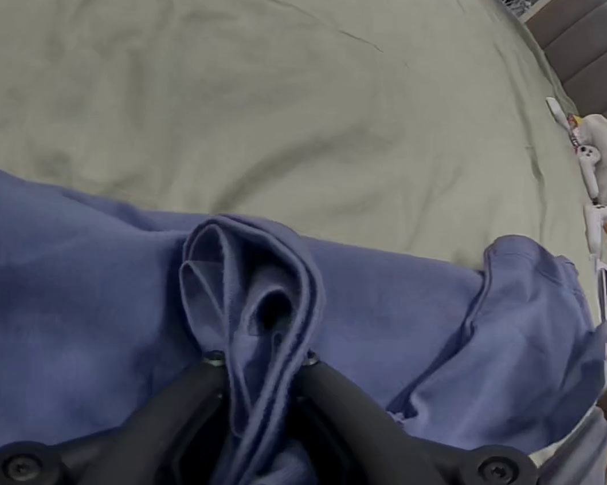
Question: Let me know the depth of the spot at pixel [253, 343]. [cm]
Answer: 9.6 centimeters.

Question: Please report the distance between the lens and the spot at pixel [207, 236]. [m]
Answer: 0.111 meters.

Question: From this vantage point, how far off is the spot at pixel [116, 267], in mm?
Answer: 98 millimeters.

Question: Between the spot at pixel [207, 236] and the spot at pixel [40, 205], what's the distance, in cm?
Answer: 6.3 centimeters.

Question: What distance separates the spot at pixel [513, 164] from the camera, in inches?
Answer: 12.2 inches.

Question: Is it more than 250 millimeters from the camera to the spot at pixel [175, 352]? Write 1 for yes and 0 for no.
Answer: 0

